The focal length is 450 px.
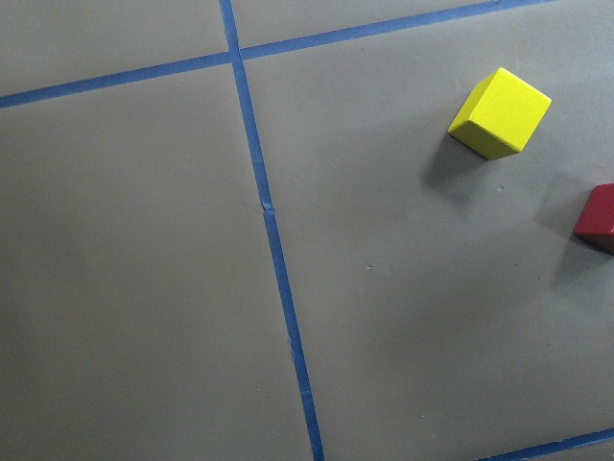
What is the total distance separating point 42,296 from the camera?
1.259 ft

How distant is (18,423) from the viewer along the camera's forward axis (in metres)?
0.384

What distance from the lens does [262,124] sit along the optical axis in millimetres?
388

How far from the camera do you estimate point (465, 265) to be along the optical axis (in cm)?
39.5

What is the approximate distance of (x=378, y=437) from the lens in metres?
0.394

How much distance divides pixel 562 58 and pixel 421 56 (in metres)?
0.127

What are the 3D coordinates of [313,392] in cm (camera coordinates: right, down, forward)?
(0.5, 14.0, 39.2)

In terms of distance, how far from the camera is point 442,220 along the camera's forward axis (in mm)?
394

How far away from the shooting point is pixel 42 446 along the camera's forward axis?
385 mm

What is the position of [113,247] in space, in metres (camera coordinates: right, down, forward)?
(-0.167, 0.012, 0.385)

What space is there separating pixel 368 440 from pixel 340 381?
0.191 feet

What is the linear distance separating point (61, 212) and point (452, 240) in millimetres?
340

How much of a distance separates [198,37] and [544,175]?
0.327 m

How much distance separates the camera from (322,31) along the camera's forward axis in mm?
389

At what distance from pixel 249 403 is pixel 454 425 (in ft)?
0.597

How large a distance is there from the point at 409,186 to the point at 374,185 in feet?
0.100

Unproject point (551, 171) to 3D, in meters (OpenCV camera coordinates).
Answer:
(0.217, -0.055, 0.397)

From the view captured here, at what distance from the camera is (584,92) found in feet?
1.303
